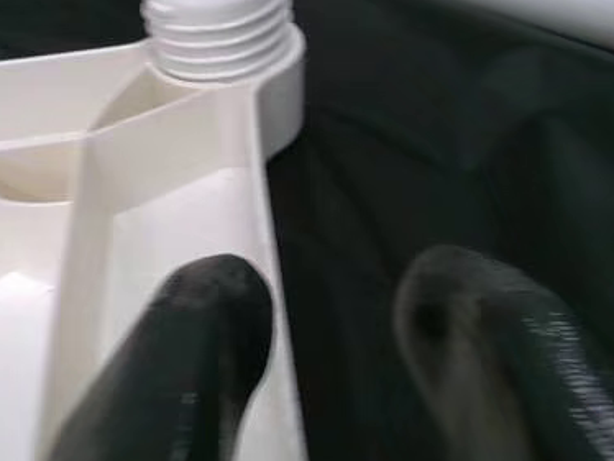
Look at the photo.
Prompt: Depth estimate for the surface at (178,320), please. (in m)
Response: 0.075

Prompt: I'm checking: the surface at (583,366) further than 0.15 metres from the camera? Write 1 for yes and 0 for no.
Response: 0

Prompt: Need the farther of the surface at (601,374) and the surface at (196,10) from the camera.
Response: surface at (196,10)

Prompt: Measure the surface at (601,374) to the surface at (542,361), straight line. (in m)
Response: 0.006

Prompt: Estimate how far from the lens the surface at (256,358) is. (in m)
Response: 0.089

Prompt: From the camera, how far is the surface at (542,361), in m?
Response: 0.066

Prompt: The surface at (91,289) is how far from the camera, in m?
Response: 0.192

